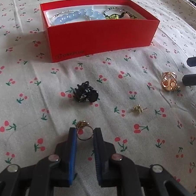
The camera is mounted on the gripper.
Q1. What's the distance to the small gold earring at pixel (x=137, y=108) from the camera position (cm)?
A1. 15.3 centimetres

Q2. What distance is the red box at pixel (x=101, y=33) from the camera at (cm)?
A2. 16.4 centimetres

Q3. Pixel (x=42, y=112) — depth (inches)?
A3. 5.1 inches

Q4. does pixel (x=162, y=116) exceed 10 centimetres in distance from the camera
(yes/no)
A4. yes

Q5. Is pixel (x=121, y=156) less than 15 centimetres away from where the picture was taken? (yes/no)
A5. yes

